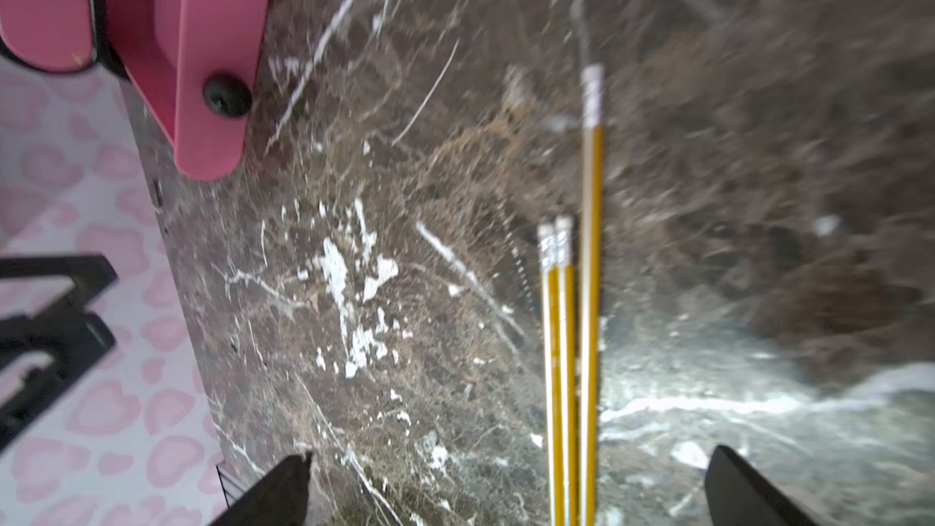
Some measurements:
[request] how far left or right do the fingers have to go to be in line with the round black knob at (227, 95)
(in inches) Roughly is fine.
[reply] I'd say 8 inches left.
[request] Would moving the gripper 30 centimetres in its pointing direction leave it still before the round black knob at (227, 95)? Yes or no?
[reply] No
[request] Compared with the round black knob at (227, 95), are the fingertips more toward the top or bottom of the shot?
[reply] The fingertips are closer to the bottom edge than the round black knob at (227, 95).
